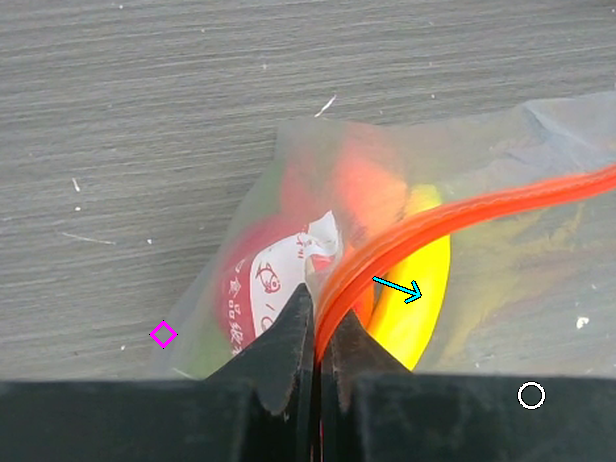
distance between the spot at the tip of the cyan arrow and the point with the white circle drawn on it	226 millimeters.
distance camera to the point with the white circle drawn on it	34 millimeters.
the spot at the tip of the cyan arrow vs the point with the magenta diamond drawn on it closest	The spot at the tip of the cyan arrow.
